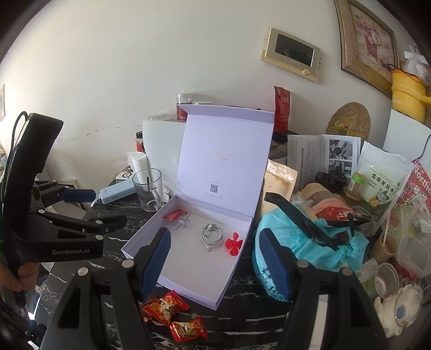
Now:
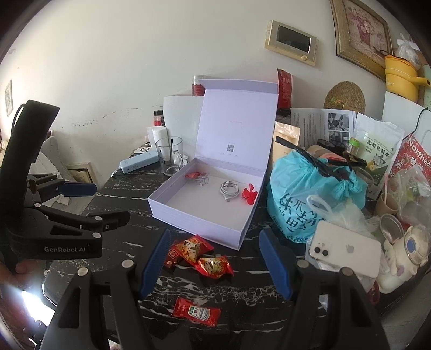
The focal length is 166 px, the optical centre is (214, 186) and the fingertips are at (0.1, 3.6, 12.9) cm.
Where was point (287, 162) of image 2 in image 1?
[277, 221]
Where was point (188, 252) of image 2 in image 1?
[163, 313]
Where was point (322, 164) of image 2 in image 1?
[319, 229]
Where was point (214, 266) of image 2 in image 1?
[187, 331]
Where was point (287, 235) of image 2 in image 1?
[270, 295]
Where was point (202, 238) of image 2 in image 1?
[179, 295]
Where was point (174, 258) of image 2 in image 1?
[149, 315]
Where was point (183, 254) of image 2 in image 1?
[157, 315]
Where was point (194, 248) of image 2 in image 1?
[168, 310]
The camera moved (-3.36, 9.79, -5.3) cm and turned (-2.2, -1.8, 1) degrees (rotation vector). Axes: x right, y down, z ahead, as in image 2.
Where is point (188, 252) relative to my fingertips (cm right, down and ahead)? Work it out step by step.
Same point in image 1: (163, 313)
Lens distortion: too large to triangulate
Depth: about 28.5 cm
Right of the camera: about -4.6 cm
Down from the camera: about 12.2 cm
Offset = (right, down, depth) - fingertips = (-4.6, 12.2, 28.5) - (0.1, 3.6, 12.9) = (-4.7, 8.6, 15.6) cm
Between the fingers? no
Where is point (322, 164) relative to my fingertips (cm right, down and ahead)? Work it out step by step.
Same point in image 1: (319, 229)
Lens distortion: too large to triangulate
Depth: about 25.7 cm
Right of the camera: about 20.1 cm
Down from the camera: about -4.1 cm
Offset = (right, down, depth) - fingertips = (20.1, -4.1, 25.7) - (0.1, 3.6, 12.9) = (20.0, -7.7, 12.8) cm
Between the fingers? no
